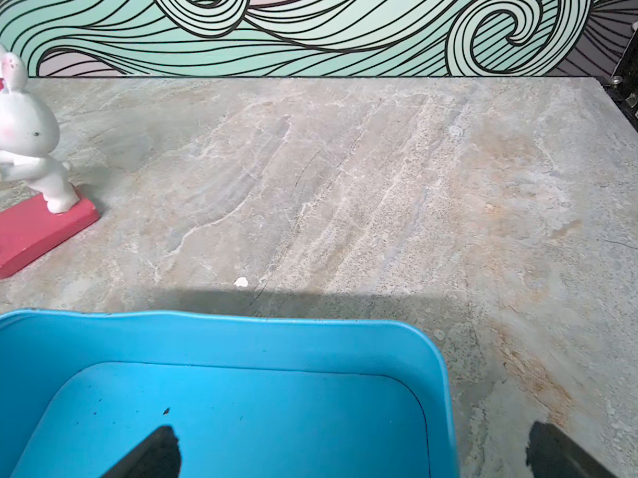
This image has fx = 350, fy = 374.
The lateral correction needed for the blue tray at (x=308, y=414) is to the left.
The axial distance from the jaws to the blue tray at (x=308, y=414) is 5.5 centimeters.
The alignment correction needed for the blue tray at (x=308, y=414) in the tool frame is 1.9 centimeters to the left and 5.6 centimeters down.
